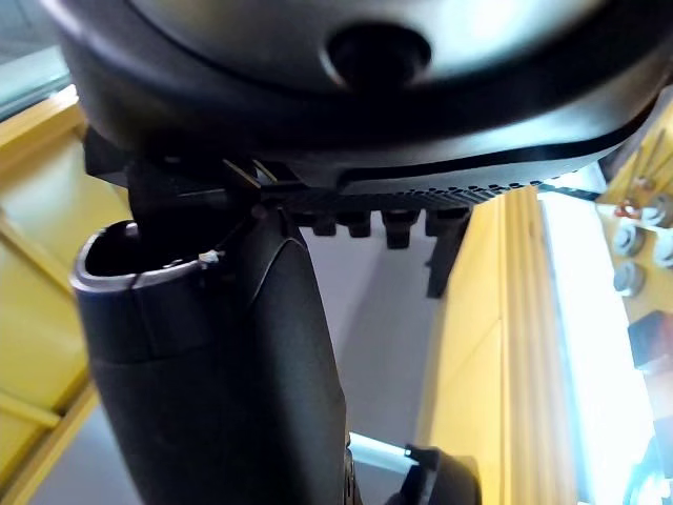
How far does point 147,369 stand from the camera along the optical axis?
4.9 cm

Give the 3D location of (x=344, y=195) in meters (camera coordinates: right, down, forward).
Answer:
(0.000, -0.015, 0.075)

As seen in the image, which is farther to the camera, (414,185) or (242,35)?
(414,185)

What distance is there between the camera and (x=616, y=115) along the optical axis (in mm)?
53

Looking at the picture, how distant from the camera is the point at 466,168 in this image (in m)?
0.06

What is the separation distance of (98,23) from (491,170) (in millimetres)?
69

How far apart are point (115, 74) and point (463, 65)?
0.05 m

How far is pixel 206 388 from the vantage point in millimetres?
53

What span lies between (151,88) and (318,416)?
7.0cm

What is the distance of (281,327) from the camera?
63mm

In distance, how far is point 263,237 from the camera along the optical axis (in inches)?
2.46

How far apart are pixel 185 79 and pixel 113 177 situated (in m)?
0.03

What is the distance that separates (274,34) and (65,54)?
3.5cm

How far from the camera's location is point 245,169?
6.6 cm

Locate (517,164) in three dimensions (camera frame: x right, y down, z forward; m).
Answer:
(0.033, -0.018, 0.060)

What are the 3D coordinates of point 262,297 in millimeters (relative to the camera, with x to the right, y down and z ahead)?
(-15, 8, 59)

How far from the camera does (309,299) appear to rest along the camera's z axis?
7.3cm

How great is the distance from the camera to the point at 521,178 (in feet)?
0.22

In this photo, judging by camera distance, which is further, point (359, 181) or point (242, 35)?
point (359, 181)
